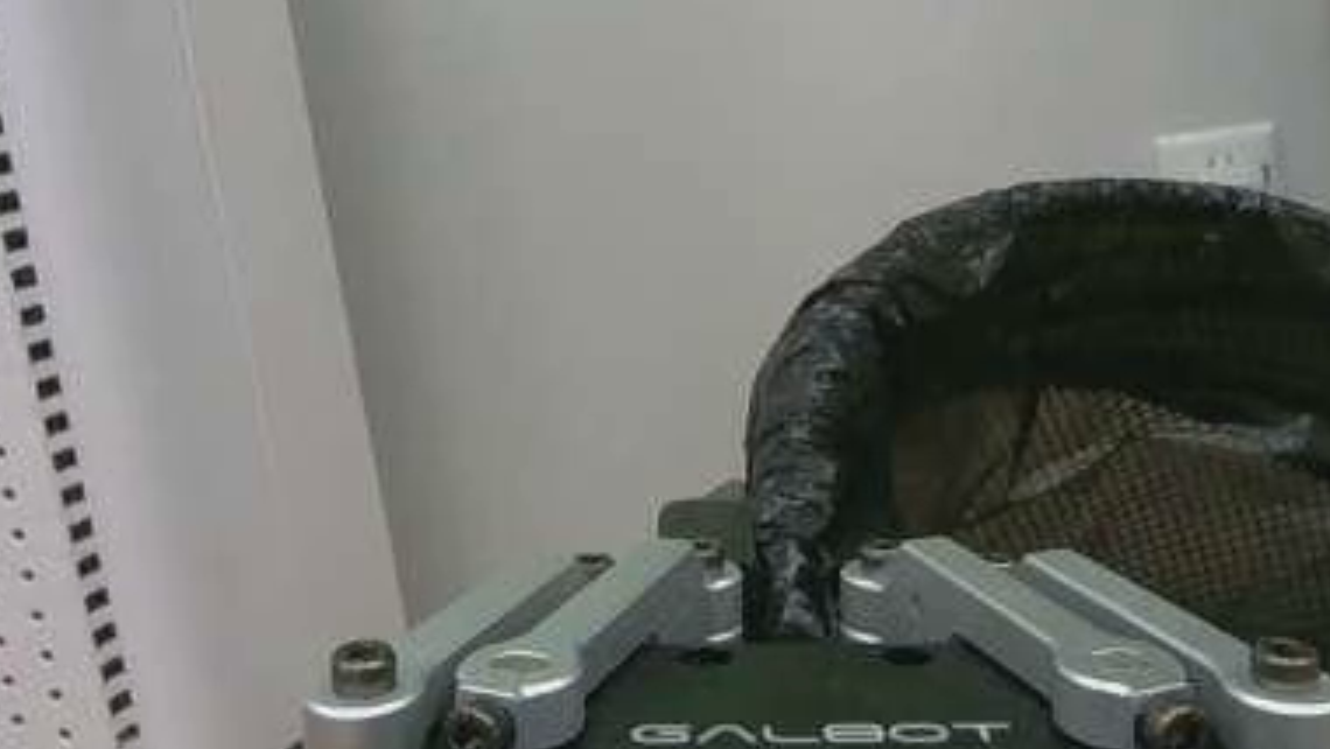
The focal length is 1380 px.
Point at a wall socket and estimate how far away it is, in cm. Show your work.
Position in the image: (1240, 155)
Opposite edges: (1156, 157), (1279, 157)
Size in pixels = 1279 - 1156 = 123 px
Physical size: about 9.2 cm
Distance from the camera = focal length * physical size / size in pixels = 1380 * 9.2 / 123 = 103.2 cm
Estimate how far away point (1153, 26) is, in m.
0.986
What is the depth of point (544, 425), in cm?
106.0
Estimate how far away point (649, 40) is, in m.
1.007
